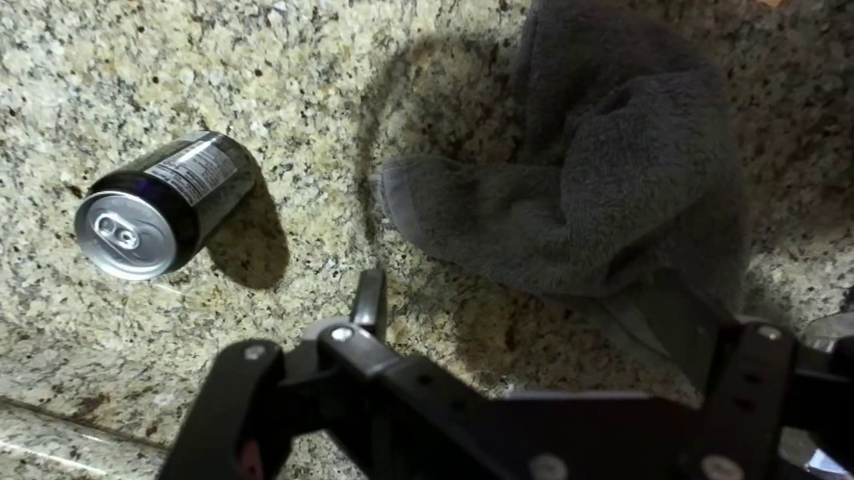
How far is it from the label at [195, 171] over to the black can at [166, 203]? Reply in plain English.
=> Taking depth into account, the label and the black can are 3.8 centimeters apart.
open gripper how much for the black can? Reply in plain English.
=> The black can has a width of 6.6 centimeters.
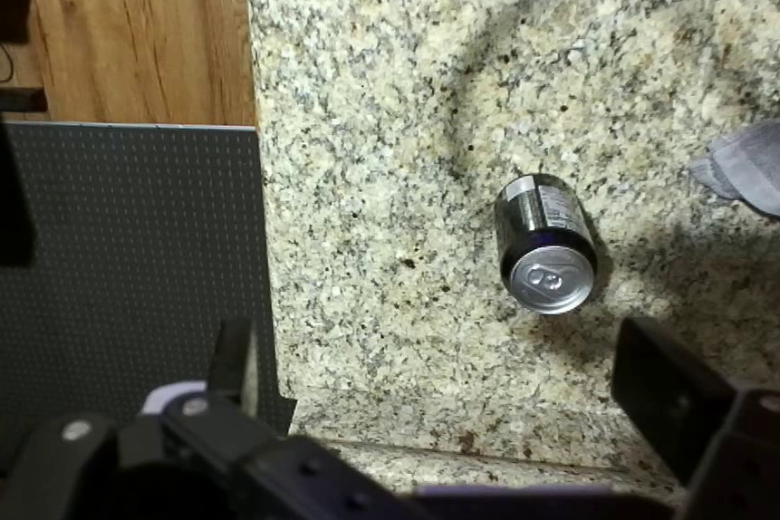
How far is it from the upright black can at [546, 245] over to the desk at [384, 180]? Reply in plain English.
=> Taking depth into account, the upright black can and the desk are 16.6 centimeters apart.
open gripper how much for the upright black can? Reply in plain English.
=> The upright black can has a width of 6.7 centimeters.
